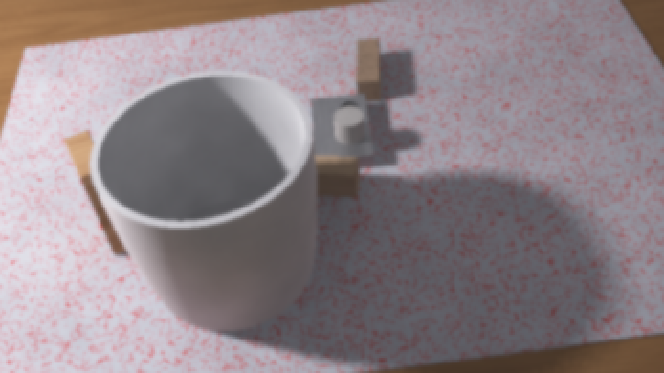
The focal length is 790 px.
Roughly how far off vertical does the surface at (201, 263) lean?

roughly 3°

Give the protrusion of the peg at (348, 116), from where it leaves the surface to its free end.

roughly 0.020 metres

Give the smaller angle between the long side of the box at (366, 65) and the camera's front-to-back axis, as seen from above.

roughly 7°

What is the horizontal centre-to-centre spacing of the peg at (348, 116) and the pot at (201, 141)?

roughly 0.142 metres

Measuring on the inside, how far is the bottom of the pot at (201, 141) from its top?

roughly 0.114 metres

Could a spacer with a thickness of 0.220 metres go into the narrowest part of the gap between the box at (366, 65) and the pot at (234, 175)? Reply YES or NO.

NO

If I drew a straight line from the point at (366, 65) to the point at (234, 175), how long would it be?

roughly 0.165 metres

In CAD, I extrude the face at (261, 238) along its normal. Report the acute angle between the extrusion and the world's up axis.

roughly 88°

